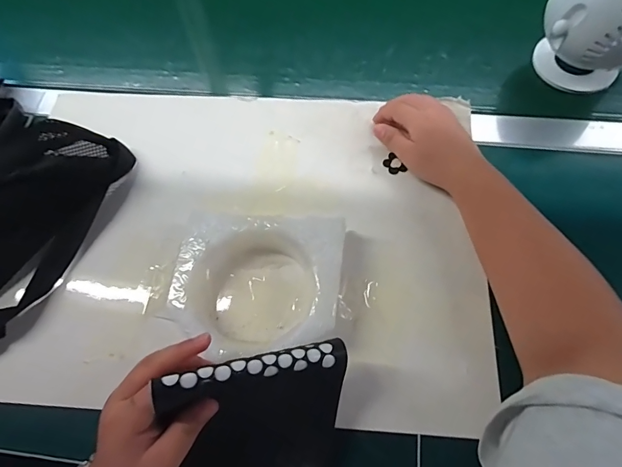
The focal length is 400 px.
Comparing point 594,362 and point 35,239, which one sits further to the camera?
point 35,239

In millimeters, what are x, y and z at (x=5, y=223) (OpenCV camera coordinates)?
(-290, -10, 377)

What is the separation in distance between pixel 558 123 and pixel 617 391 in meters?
0.395

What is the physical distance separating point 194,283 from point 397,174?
0.233m

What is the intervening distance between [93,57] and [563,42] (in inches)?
35.22

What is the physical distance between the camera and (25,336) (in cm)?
37.4

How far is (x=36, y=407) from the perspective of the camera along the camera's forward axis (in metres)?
0.352

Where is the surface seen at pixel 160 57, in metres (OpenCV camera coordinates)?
(-0.368, -0.428, 0.967)

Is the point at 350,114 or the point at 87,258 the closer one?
the point at 87,258

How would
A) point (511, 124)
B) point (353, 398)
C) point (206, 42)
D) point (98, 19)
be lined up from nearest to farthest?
point (353, 398), point (511, 124), point (98, 19), point (206, 42)

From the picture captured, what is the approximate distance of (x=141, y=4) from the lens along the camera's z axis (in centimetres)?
86.5

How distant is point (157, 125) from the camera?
475mm

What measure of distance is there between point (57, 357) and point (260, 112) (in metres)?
0.325

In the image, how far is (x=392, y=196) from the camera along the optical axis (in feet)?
1.347

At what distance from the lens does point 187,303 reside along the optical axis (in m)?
0.349

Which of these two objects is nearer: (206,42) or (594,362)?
(594,362)

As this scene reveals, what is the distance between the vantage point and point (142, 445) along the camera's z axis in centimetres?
27.1

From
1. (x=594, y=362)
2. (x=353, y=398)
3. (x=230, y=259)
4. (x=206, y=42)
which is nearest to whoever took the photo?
(x=594, y=362)

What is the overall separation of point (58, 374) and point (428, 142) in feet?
1.350

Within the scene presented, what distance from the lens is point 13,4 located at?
73.5 centimetres

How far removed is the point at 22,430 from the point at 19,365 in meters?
0.057

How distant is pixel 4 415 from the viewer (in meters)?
0.353

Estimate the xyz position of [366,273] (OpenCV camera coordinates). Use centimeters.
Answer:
(5.3, 3.8, 37.8)
